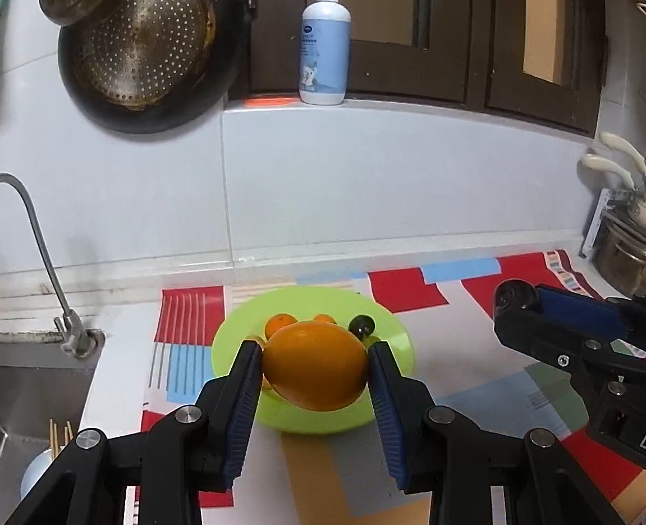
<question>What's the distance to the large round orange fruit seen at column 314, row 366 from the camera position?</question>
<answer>105 mm</answer>
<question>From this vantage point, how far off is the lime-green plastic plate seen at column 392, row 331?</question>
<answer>386 mm</answer>
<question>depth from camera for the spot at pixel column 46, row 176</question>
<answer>327 mm</answer>
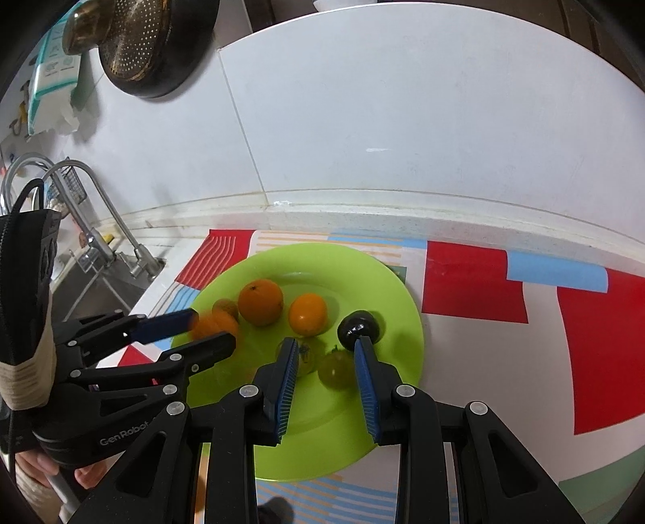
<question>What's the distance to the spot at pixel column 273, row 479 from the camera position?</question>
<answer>111 mm</answer>
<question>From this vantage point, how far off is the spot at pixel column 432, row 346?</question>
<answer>173 mm</answer>
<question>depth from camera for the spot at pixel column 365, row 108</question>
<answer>173 mm</answer>
